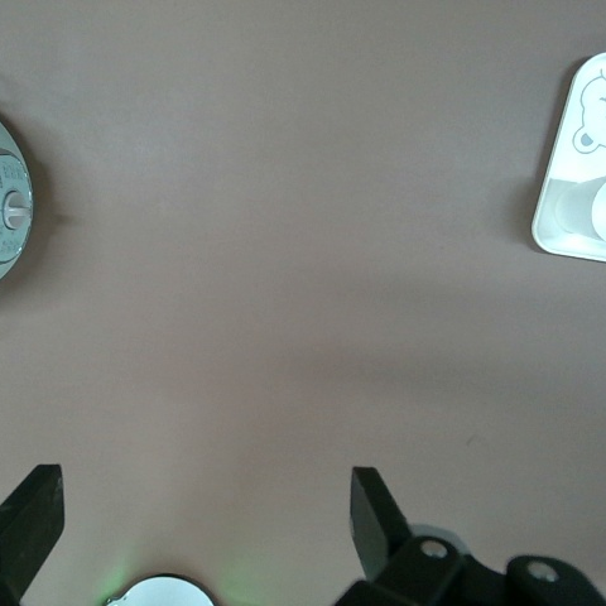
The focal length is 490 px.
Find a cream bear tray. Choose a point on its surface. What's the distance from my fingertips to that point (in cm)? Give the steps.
Where the fingertips would meet: at (206, 493), depth ≈ 16.4 cm
Cream bear tray: at (585, 217), depth ≈ 50.6 cm
Ahead = object depth - fingertip depth = 50.6 - 16.4 = 34.2 cm
Right of the fingertips ≈ 37.3 cm
Down from the fingertips ≈ -15.7 cm
Total distance = √(ahead² + right² + down²) = √(34.2² + 37.3² + (-15.7)²) = 53.0 cm
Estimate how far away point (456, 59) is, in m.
0.546
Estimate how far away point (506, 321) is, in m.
0.603
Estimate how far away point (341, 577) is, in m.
0.686
